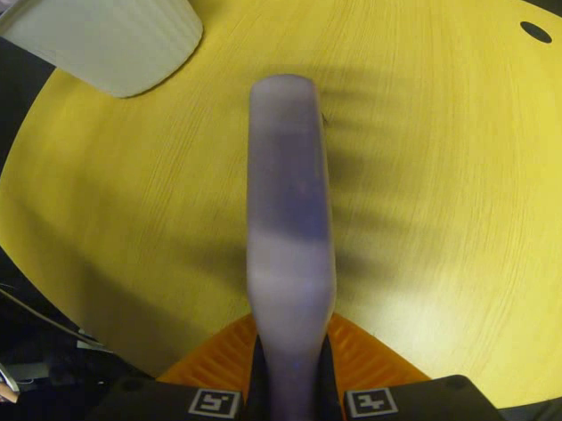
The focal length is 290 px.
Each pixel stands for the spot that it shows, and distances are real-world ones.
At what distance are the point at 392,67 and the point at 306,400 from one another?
264mm

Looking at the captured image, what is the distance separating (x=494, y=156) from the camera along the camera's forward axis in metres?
0.173

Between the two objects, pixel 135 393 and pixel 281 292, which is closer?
pixel 135 393

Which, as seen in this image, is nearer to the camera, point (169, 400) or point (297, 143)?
point (169, 400)

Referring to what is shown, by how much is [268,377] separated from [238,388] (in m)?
0.022

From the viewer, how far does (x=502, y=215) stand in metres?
0.165

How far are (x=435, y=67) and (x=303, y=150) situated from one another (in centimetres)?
19.4

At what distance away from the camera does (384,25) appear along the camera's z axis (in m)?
0.208

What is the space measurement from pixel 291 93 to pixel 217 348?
4.84 inches

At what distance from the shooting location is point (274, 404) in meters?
0.092

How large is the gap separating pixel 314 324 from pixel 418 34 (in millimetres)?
288

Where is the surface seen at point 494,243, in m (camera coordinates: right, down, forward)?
(0.156, 0.028, 0.164)

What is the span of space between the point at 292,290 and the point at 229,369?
42 millimetres

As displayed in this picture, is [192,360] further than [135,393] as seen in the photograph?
Yes

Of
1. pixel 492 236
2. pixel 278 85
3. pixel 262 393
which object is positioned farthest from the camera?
pixel 492 236

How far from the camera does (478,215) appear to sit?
17.0cm

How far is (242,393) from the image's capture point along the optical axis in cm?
7.1

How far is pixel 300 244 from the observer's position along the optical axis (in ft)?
0.314

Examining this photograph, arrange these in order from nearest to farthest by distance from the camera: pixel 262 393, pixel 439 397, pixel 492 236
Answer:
pixel 439 397
pixel 262 393
pixel 492 236

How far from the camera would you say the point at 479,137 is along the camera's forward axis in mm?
177

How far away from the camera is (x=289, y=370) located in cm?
9.4

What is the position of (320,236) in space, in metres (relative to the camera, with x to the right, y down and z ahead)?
(0.014, 0.010, 0.098)

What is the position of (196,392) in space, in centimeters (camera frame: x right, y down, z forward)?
(-2.6, 6.2, 6.7)
